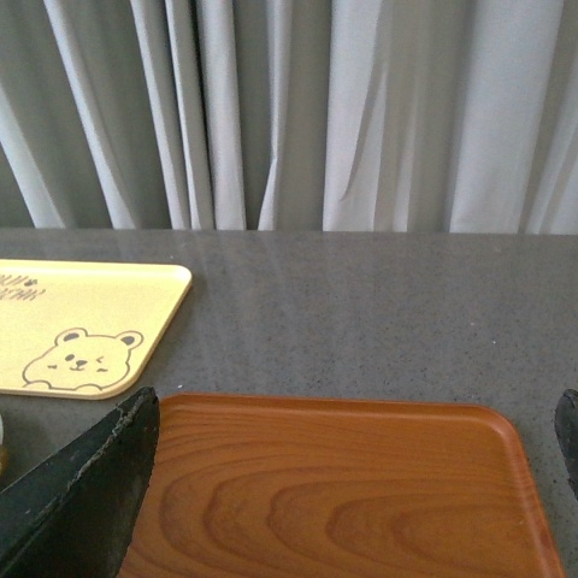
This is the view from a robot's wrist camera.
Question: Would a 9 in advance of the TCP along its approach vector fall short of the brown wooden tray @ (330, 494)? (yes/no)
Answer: No.

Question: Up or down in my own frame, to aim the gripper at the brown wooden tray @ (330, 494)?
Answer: Down.

